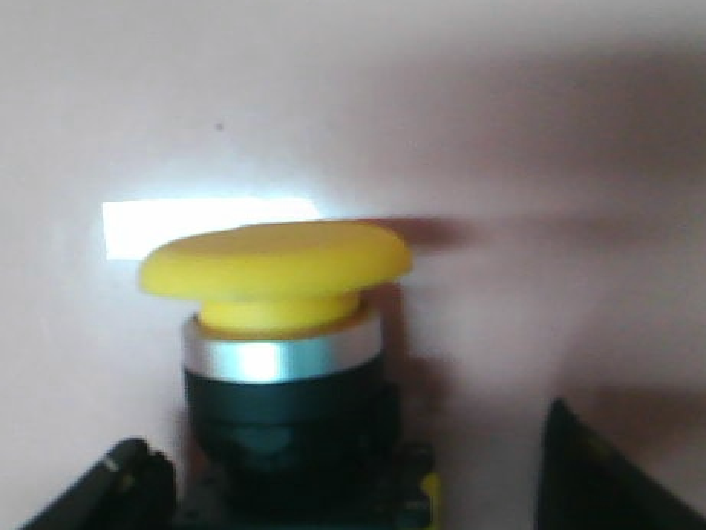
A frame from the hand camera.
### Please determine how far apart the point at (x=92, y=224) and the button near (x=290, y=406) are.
They're about 6.0 centimeters apart.

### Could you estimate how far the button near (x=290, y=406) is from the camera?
It's 9.3 centimeters away.

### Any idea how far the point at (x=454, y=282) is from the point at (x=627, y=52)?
Estimated: 4.5 centimeters.

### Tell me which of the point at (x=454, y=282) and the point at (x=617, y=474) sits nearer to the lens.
The point at (x=617, y=474) is the nearer one.

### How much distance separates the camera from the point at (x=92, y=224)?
Roughly 13.2 centimeters from the viewpoint.

